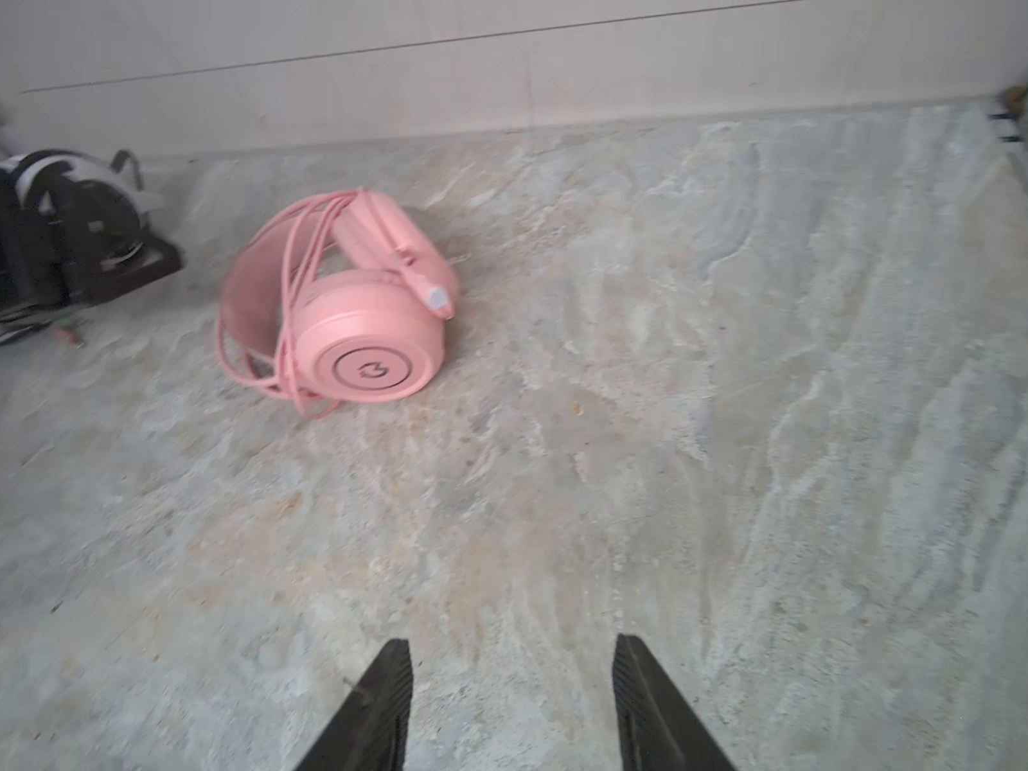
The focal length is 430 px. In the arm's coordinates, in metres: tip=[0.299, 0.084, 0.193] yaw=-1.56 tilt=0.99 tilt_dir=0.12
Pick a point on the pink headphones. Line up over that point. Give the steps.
Pink headphones: pixel (346, 333)
Where the gripper would land: (557, 670)
Offset right in the picture: about -0.117 m
Offset up in the picture: about 0.175 m
Picture right, in the arm's axes = (cos(yaw), sin(yaw)) = (cos(-1.56), sin(-1.56)) = (0.011, -1.000)
Picture up, in the arm's axes = (-sin(yaw), cos(yaw)) = (1.000, 0.011)
Move = offset right * picture right + offset up * picture up = -0.117 * (0.011, -1.000) + 0.175 * (1.000, 0.011) = (0.174, 0.119) m
New position = tip + move = (0.299, 0.084) + (0.174, 0.119) = (0.473, 0.203) m
Distance to move = sqrt(0.174^2 + 0.119^2) = 0.211 m
Lined up to begin with (within 0.02 m)? 0.211 >= 0.02, so no
